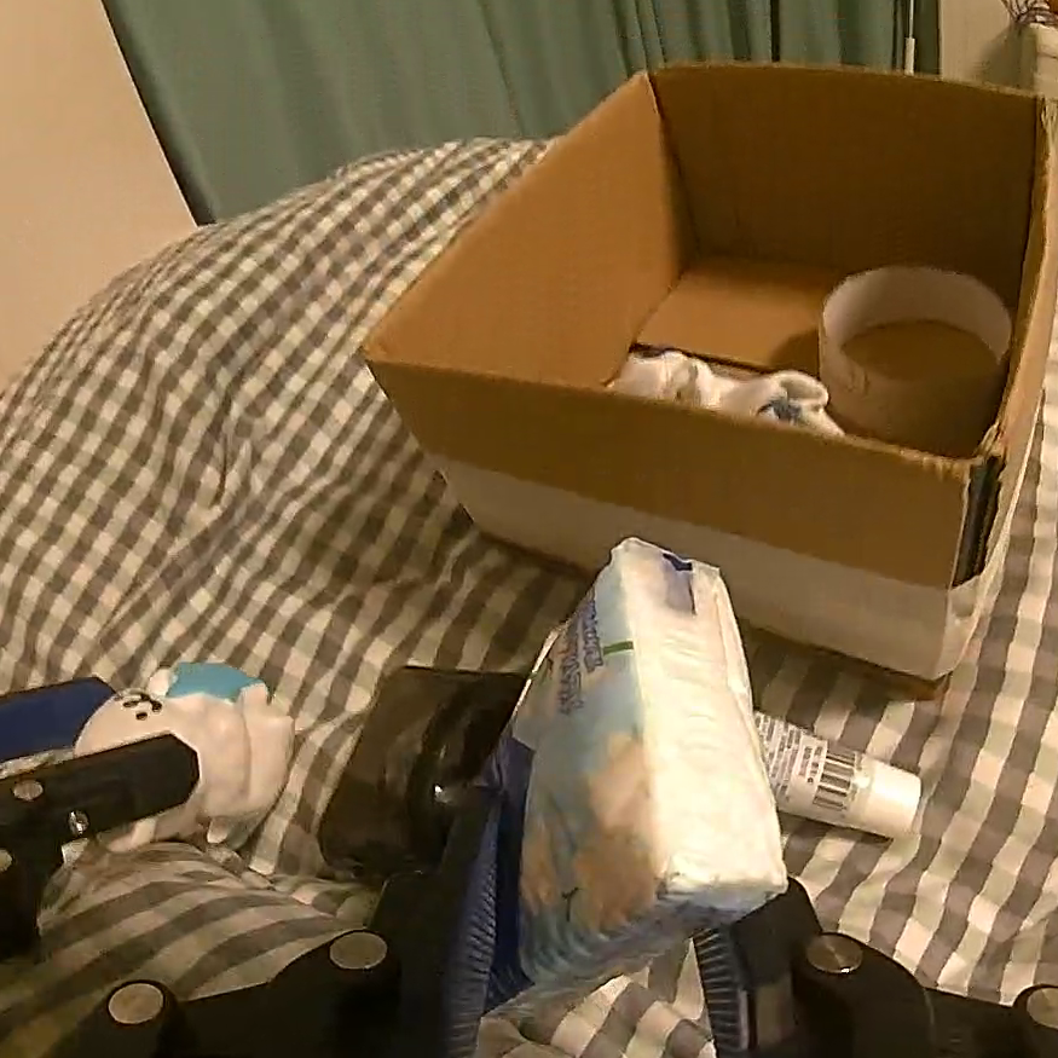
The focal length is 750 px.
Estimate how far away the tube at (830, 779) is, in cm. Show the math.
Real span ~ 2.1 cm
Edges: (816, 820), (843, 746)
Apparent span = sqrt((843 - 816)**2 + (820 - 746)**2) = 79 px
Depth = focal length * real span / apparent span = 750 * 2.1 / 79 = 19.9 cm
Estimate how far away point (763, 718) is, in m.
0.202
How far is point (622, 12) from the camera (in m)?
1.634
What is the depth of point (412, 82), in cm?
109.3
